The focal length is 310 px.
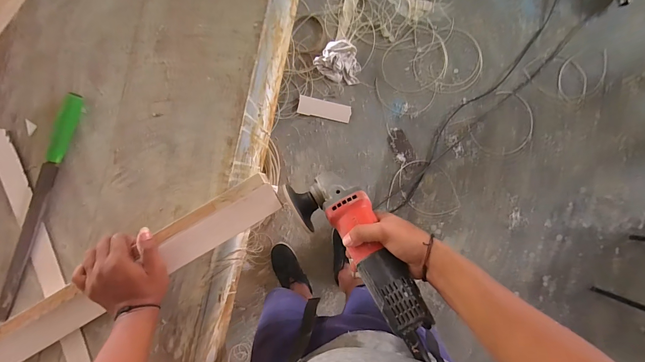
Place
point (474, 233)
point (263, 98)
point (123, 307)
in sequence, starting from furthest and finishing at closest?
point (474, 233) → point (263, 98) → point (123, 307)

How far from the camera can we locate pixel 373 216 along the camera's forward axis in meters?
0.43

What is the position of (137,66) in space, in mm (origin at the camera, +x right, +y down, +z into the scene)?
(-298, -185, 498)

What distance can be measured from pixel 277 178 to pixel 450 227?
2.402 feet

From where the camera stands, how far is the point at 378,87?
4.282 feet

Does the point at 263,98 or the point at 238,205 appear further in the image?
the point at 263,98

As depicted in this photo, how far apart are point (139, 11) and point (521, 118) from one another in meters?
1.35

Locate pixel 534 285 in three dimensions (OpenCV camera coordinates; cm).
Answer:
(84.4, 41.5, 123.6)

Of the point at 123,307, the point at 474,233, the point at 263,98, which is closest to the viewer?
the point at 123,307

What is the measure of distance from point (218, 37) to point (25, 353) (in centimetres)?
55.9

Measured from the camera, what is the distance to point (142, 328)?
38.2cm

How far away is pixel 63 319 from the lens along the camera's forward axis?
451 mm

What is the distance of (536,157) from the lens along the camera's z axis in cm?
126.5

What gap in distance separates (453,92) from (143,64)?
3.832ft

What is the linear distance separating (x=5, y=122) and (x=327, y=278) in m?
1.05

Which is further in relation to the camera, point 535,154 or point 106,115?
point 535,154

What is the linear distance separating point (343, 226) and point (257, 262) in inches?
36.89

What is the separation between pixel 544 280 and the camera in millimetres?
1238

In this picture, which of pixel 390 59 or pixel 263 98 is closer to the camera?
pixel 263 98

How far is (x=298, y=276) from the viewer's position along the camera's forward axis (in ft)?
3.98

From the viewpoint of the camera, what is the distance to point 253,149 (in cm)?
56.7

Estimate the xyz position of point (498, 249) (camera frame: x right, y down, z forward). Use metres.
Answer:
(0.704, 0.274, 1.241)

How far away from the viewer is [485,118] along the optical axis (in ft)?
4.23
